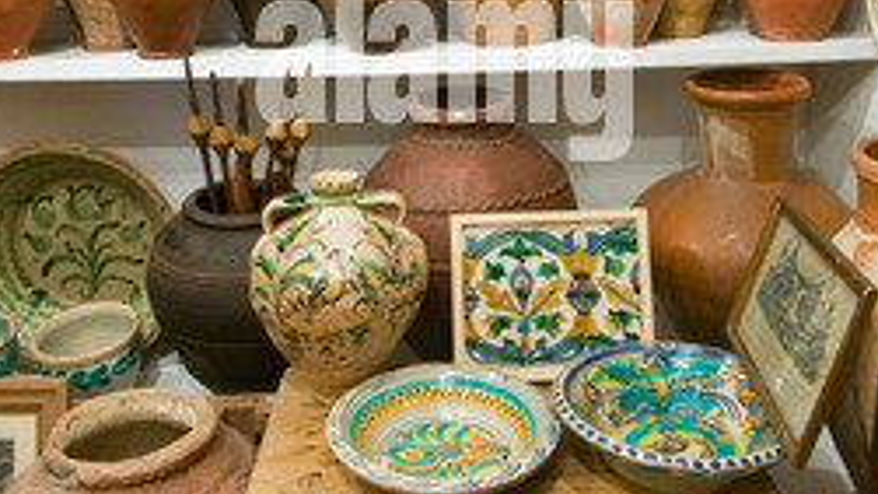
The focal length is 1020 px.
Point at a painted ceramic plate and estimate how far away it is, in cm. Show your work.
Position in the image: (442, 432)
Edges: (327, 432), (557, 432)
Size in the image = 557 − 327 = 230 px
Real size ≈ 35.0 cm
Distance from the camera = focal length × real size / size in the image = 1020 × 35.0 / 230 = 155.2 cm
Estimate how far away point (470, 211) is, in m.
1.755
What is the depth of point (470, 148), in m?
1.813
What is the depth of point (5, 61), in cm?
184.5
